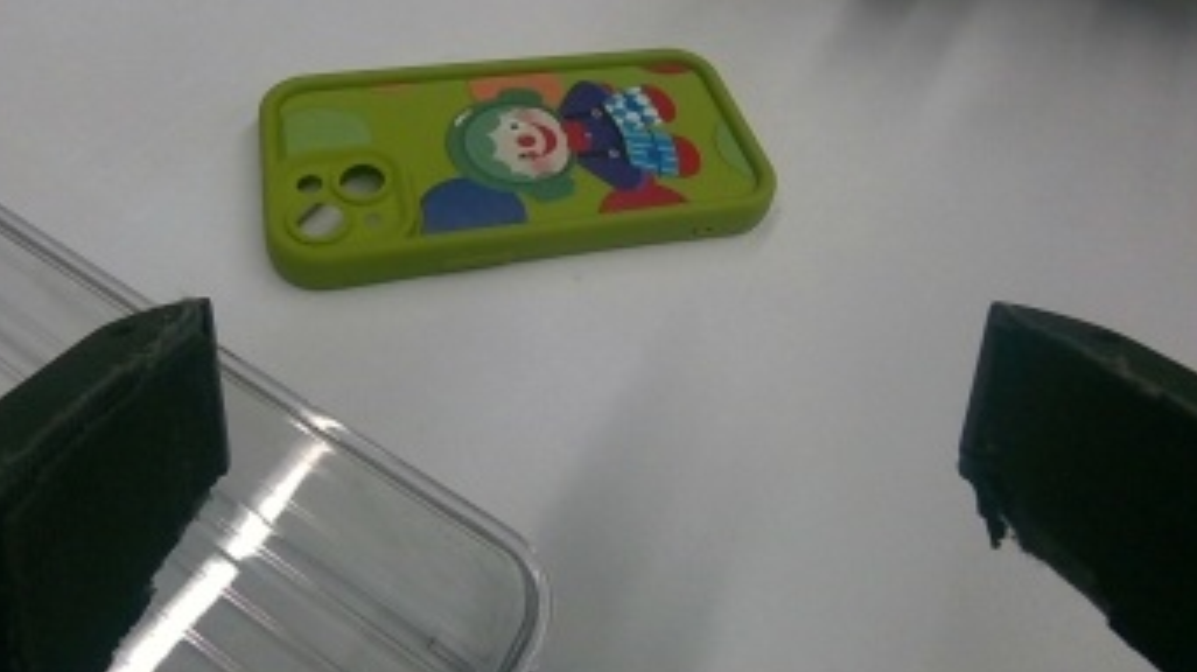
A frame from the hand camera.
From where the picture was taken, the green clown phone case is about twenty-two centimetres away.
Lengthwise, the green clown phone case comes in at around fifteen centimetres.
